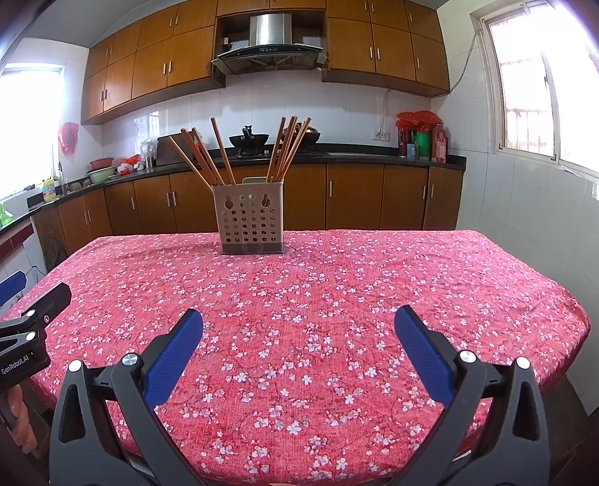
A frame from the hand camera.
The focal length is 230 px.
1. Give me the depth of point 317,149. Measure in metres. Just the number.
2.005
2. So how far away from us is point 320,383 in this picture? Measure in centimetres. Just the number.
19.7
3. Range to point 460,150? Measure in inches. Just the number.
59.7
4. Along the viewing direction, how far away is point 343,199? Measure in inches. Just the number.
63.7
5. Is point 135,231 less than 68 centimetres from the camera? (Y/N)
N
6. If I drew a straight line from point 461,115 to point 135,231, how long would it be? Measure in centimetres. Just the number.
300.2
